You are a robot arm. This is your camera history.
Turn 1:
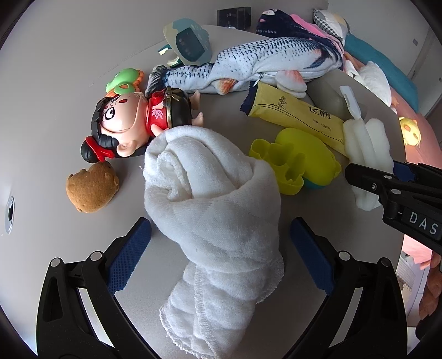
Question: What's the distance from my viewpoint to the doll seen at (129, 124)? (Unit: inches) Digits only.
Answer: 4.0

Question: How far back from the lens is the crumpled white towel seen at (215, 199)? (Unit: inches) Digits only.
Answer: 2.6

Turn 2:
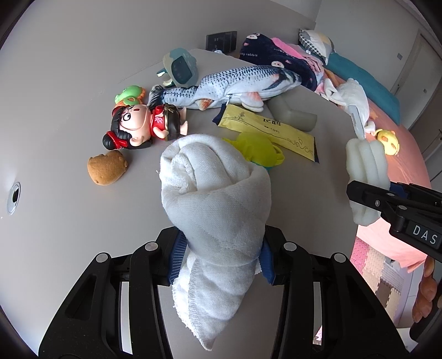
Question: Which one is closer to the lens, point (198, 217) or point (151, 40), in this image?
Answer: point (198, 217)

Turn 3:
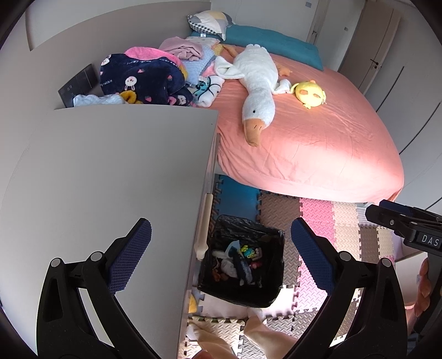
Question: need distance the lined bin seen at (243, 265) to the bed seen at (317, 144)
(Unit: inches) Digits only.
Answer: 26.9

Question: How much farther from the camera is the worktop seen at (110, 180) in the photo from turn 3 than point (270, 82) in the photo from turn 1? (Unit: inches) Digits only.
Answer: 2.3

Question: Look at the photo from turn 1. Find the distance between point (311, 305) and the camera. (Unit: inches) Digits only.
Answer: 3.4

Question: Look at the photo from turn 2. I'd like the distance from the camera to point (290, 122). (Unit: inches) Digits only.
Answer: 8.6

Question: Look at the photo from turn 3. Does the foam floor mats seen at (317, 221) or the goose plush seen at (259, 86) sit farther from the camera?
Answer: foam floor mats

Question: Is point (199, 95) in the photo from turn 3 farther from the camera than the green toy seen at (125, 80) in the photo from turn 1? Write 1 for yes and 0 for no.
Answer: 1

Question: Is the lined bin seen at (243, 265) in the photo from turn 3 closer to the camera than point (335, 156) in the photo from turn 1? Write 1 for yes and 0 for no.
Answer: 0

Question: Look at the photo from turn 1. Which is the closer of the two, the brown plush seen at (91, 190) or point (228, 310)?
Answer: point (228, 310)

